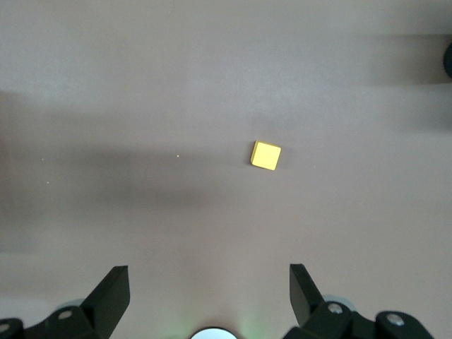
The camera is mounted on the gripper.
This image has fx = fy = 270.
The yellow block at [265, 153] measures 54 millimetres across.
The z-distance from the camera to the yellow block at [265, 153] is 577 millimetres.
